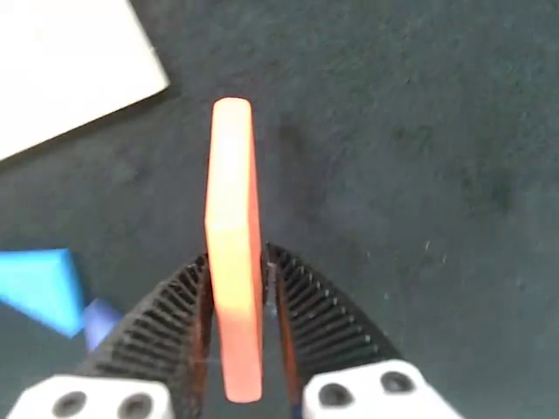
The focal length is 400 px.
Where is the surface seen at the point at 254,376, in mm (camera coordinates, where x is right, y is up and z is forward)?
(-6, -50, 114)

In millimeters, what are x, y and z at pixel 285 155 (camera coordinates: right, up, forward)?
(4, 17, 145)

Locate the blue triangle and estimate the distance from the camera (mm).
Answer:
[38, 289], 149 mm

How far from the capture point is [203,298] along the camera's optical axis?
105 millimetres

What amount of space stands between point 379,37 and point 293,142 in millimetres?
44

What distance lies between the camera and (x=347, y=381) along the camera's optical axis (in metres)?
0.077

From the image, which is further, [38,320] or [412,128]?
[38,320]

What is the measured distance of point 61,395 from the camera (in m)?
0.073

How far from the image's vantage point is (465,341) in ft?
0.641

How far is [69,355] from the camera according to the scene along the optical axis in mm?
175

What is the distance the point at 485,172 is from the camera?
0.156 metres

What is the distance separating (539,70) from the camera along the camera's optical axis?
0.141 metres

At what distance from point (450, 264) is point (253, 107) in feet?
0.359

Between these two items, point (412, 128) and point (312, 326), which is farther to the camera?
point (412, 128)

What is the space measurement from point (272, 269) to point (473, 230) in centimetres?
9.7

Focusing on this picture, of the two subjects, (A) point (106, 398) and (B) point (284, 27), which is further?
(B) point (284, 27)

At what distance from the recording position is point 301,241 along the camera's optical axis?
0.161m
